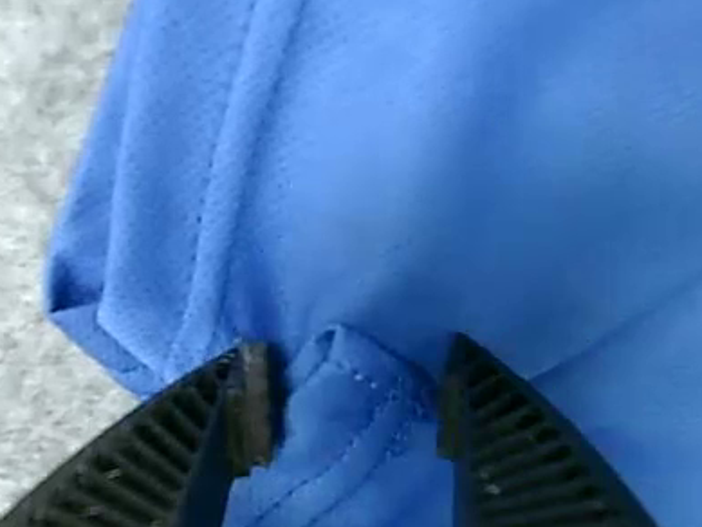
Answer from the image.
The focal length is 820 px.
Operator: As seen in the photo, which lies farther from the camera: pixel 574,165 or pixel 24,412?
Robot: pixel 24,412
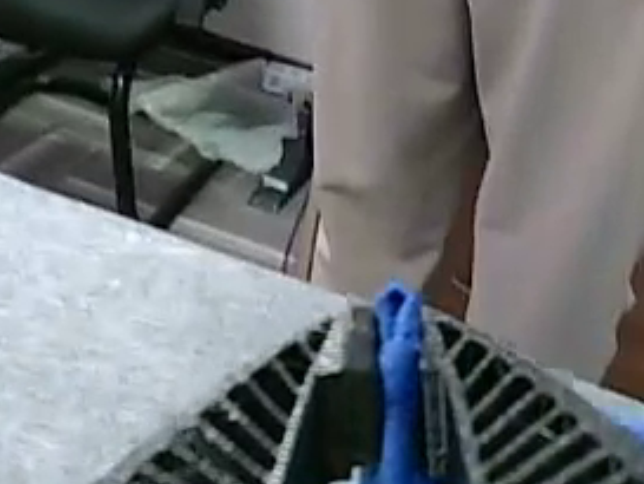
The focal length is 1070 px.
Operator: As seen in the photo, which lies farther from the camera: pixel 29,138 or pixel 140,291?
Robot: pixel 29,138
